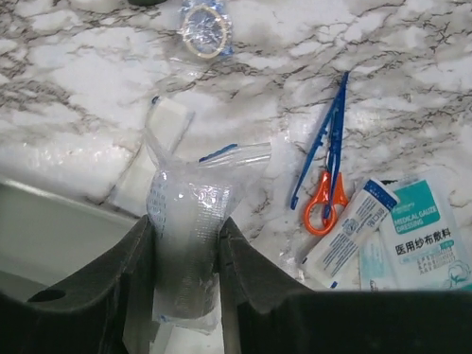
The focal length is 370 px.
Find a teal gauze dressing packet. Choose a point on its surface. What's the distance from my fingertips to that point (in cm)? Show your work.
Where the fingertips would meet: pixel (190, 224), depth ≈ 14.9 cm
Teal gauze dressing packet: pixel (426, 253), depth ≈ 27.1 cm
Forward = object depth − fingertip depth = 27.1 − 14.9 = 12.2 cm
Right of the fingertips ≈ 16.9 cm
Down from the fingertips ≈ 3.7 cm
Distance = √(forward² + right² + down²) = √(12.2² + 16.9² + 3.7²) = 21.2 cm
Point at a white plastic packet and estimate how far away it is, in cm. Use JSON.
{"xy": [195, 196], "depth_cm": 13.8}
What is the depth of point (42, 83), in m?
0.263
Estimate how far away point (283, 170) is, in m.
0.273
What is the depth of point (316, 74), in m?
0.274
